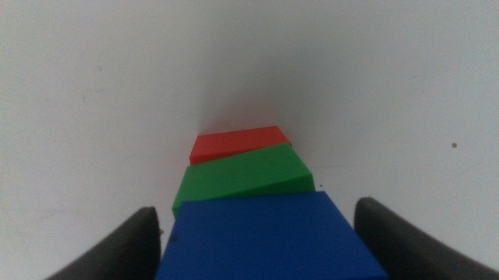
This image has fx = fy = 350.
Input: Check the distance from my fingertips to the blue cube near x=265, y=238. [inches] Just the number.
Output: 0.8
